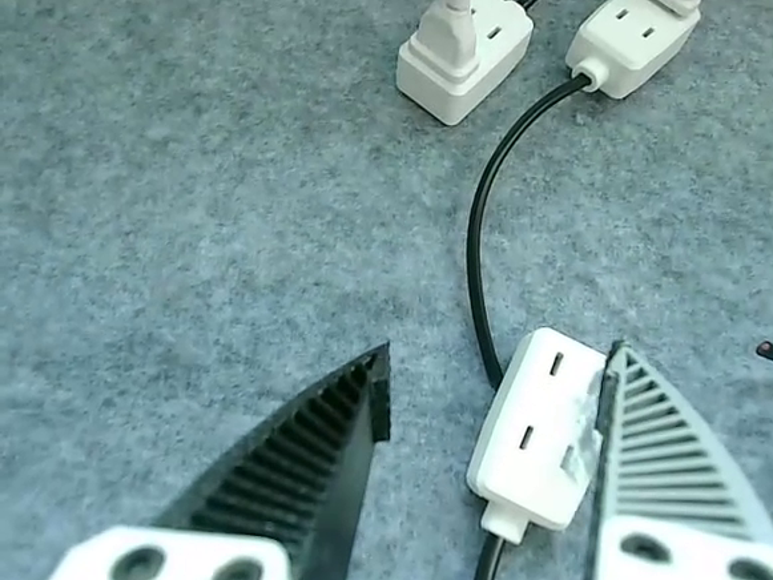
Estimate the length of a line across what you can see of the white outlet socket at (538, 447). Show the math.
Actual size ≈ 5.8 cm
Opposite edges: (501, 540), (582, 343)
Size in pixels = √((582 − 501)² + (540 − 343)²) = 213 px
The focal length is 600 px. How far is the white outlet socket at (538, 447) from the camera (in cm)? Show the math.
Depth = focal length × actual size / size in pixels = 600 × 5.8 / 213 = 16.3 cm
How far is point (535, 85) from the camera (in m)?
0.23
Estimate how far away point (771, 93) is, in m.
0.24
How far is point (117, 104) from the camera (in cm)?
21.4
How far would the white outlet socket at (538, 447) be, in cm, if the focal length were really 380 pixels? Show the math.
Depth = focal length × actual size / size in pixels = 380 × 5.8 / 213 = 10.3 cm
